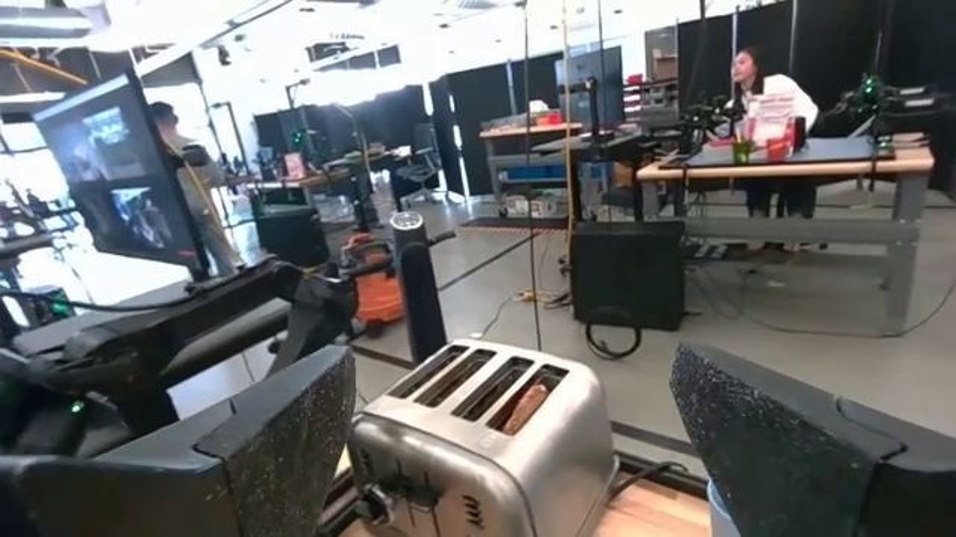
### State the lateral offset of the toast slice at 522,403 with respect to the gripper tips. Use millimeters.
40 millimetres to the right.

### For alignment with the toast slice at 522,403, how much vertical motion in the tool frame does the gripper need in millimeters?
264 millimetres down.

### What depth does the camera see the toast slice at 522,403 at in millimeters?
528 millimetres.

